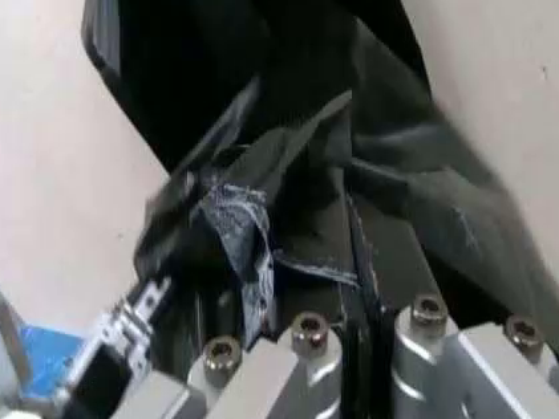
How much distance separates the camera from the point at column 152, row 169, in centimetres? About 51.5 cm
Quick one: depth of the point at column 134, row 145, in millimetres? About 507 mm
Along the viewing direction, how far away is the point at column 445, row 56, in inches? About 14.8 in
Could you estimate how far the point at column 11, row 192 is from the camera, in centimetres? About 59.5 cm
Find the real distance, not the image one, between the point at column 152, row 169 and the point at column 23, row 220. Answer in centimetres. About 24.1 cm
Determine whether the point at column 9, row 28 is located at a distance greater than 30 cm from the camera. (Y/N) Y
